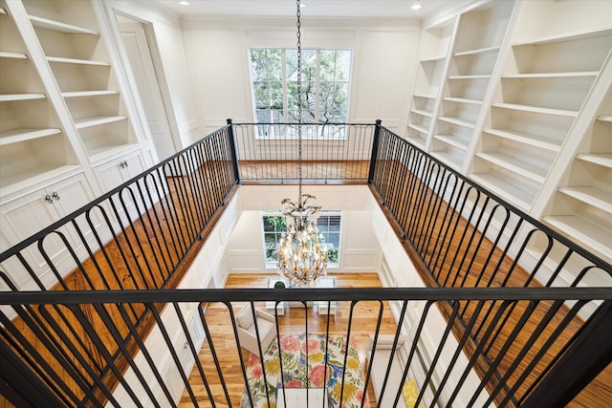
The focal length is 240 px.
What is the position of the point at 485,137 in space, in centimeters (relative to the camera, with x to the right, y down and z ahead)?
(219, -82, 299)

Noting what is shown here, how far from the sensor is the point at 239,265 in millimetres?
6367

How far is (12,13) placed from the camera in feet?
6.33

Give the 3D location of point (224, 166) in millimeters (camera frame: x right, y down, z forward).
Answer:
(-1257, -573, 3764)

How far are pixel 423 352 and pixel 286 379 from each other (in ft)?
7.20

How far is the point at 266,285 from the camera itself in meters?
6.12

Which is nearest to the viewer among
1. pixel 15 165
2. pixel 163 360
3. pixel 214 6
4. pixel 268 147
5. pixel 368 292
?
pixel 368 292

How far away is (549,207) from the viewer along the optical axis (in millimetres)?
2205

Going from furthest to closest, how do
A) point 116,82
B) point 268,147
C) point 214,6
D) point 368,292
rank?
point 268,147
point 214,6
point 116,82
point 368,292

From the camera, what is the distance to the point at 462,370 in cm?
172

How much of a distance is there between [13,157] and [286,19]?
429cm

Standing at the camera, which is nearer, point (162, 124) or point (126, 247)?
point (126, 247)

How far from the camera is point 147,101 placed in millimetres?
4156

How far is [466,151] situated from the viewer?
3.24 metres

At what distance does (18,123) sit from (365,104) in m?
5.03

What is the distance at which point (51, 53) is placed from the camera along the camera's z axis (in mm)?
2627

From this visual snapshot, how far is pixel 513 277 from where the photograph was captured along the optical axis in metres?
2.33

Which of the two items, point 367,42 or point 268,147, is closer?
point 367,42

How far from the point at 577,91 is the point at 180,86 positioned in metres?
5.30

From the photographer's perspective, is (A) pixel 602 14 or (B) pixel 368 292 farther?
(A) pixel 602 14

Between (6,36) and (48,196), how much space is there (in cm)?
133

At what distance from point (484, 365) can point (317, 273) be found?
1.60 m

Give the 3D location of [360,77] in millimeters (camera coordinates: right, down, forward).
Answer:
(1071, -2502, 4852)
